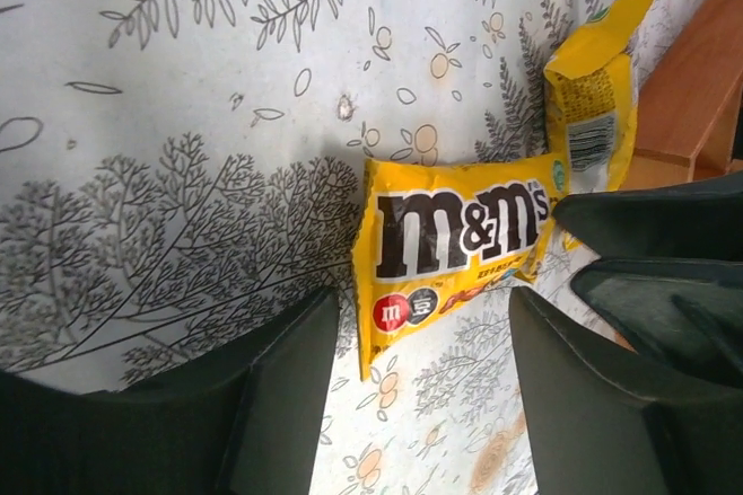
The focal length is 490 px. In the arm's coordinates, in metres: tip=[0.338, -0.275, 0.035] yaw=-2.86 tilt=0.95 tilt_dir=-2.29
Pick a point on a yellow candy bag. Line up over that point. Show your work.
Yellow candy bag: at (457, 223)
Where the gripper would land: (420, 288)
Gap right in the image ≈ 0.016 m
Gap up in the image ≈ 0.016 m
Image right, in the arm's axes = (cos(yaw), sin(yaw)) = (cos(-2.86), sin(-2.86)) = (-0.961, -0.278)
Image up, in the arm's axes = (-sin(yaw), cos(yaw)) = (0.278, -0.961)
Move = gap right × image right + gap up × image up = 0.016 × (-0.961, -0.278) + 0.016 × (0.278, -0.961) = (-0.011, -0.020) m
Target = tip + move = (0.338, -0.275) + (-0.011, -0.020) = (0.327, -0.295) m
Distance to move = √((-0.011)² + (-0.020)²) = 0.023 m
Lined up to begin with (within 0.02 m)? 0.023 ≥ 0.02, so no
